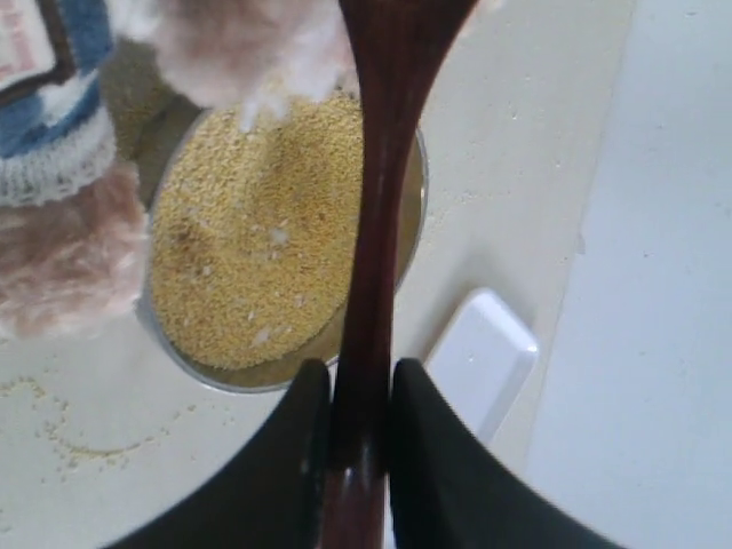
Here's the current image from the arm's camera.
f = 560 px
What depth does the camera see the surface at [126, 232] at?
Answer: 0.142 m
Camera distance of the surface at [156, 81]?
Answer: 0.223 m
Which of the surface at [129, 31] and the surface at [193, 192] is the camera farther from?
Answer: the surface at [193, 192]
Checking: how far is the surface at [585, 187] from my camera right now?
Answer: 0.538 m
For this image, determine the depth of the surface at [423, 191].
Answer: 0.276 m
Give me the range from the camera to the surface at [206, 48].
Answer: 0.102 m
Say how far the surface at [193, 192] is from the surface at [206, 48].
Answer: 0.101 m
